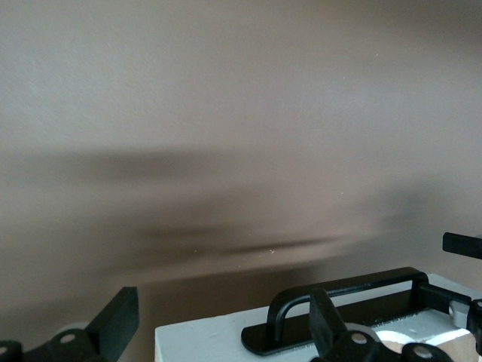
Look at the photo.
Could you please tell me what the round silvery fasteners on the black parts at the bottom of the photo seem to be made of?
They seem to be made of metal.

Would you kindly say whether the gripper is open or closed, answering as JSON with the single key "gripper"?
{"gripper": "open"}

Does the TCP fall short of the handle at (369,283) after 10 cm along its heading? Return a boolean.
False

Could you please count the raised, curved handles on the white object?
There is one raised, curved handle on the white object.

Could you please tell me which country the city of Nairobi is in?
Nairobi is in Kenya.

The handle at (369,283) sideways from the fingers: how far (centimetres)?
Roughly 11.5 cm to the right.

